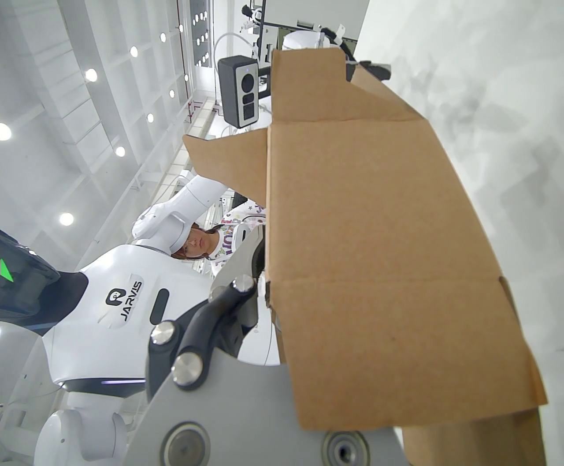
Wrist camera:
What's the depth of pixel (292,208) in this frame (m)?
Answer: 0.080 meters.
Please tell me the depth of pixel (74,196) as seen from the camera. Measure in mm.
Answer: 3822 millimeters.
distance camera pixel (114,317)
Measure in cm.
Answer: 34.2 centimeters.
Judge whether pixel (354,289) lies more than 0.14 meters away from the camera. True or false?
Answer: False.
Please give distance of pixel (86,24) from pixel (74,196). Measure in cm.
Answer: 299.6 centimeters.
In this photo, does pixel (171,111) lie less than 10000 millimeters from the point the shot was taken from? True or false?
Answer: True.
